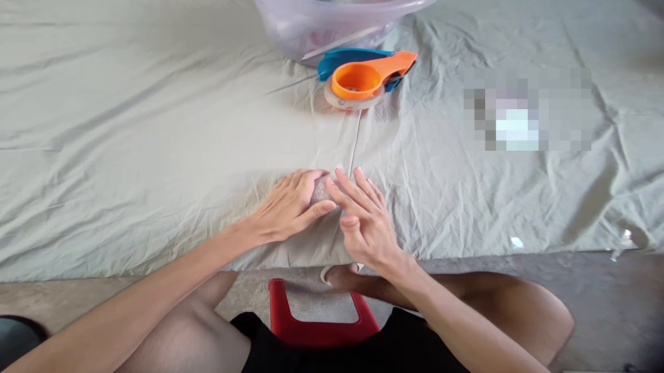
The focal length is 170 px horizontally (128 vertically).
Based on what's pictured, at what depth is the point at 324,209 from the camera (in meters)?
0.21

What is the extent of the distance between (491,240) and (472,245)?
39mm

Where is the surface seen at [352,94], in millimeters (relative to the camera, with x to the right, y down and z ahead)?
(30, -199, 298)

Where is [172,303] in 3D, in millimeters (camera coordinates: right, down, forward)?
(-170, 168, 145)

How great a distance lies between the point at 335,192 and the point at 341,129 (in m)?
0.18

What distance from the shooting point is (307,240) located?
0.27m

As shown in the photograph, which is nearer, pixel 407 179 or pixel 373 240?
pixel 373 240

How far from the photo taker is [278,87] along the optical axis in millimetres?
315

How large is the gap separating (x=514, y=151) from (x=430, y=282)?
0.36 metres

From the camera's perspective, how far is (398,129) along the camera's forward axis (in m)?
0.36

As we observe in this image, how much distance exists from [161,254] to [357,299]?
67.6 centimetres

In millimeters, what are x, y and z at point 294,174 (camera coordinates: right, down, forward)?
(-56, -22, 244)

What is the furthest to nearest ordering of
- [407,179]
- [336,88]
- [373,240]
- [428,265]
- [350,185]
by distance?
[428,265]
[407,179]
[336,88]
[350,185]
[373,240]

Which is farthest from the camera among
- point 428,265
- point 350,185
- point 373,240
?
point 428,265

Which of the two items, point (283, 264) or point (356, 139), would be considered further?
point (356, 139)

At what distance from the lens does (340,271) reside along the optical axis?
0.67 metres

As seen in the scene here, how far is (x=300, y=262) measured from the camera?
0.852 ft

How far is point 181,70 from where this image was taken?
0.873 feet

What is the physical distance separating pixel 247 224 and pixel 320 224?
0.391ft

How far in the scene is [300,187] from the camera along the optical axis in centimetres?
22.3

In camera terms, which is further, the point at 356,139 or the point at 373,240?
the point at 356,139

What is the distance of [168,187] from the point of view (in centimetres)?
22.7

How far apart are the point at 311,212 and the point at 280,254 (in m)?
0.12
